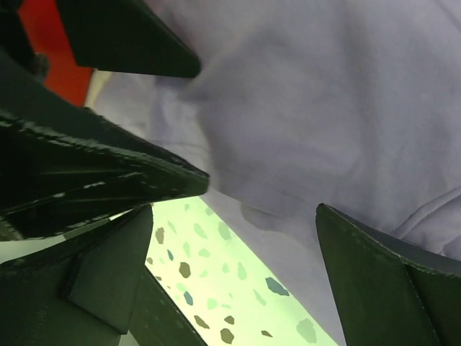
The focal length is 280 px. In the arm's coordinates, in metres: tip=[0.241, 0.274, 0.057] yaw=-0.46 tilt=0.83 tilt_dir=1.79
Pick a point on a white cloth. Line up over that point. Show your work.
White cloth: pixel (325, 101)
Going straight down, the gripper lands at: (271, 190)
Offset right in the picture ~ 0.031 m
Offset up in the picture ~ 0.055 m
Picture right, in the arm's axes = (cos(yaw), sin(yaw)) = (cos(-0.46), sin(-0.46)) = (0.896, -0.444)
Picture up, in the arm's axes = (-sin(yaw), cos(yaw)) = (0.444, 0.896)
Move = offset right * picture right + offset up * picture up = 0.031 * (0.896, -0.444) + 0.055 * (0.444, 0.896) = (0.052, 0.036) m
Target = tip + move = (0.241, 0.274) + (0.052, 0.036) = (0.293, 0.310) m
Length of the move = sqrt(0.052**2 + 0.036**2) = 0.063 m
Lined up before the move (within 0.02 m)? 0.063 >= 0.02, so no
